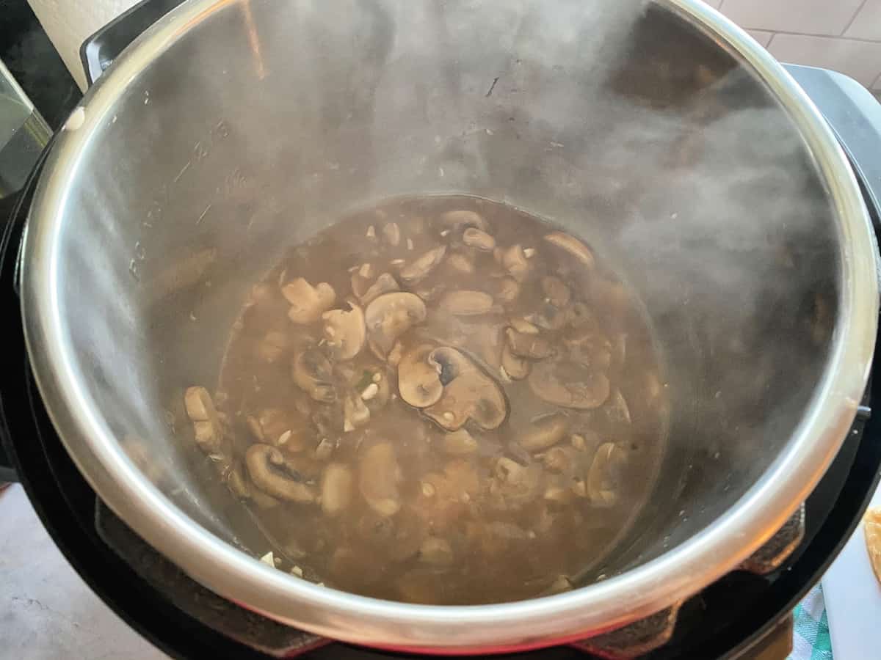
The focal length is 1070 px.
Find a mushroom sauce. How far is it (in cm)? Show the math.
Pixel: (439, 408)
Edges: (185, 400), (664, 408)
Size in the image = √((664 - 185)² + (408 - 400)²) = 479 px
Actual size ≈ 21.2 cm
Distance = focal length × actual size / size in the image = 1070 × 21.2 / 479 = 47.4 cm
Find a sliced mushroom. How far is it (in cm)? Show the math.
Pixel: (465, 393)
Edges: (432, 351), (492, 428)
Size in the image = √((492 - 432)² + (428 - 351)²) = 98 px
Actual size ≈ 4.4 cm
Distance = focal length × actual size / size in the image = 1070 × 4.4 / 98 = 48.0 cm
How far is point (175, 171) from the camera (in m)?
0.44
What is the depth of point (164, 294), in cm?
44.4
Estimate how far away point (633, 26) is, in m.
0.45
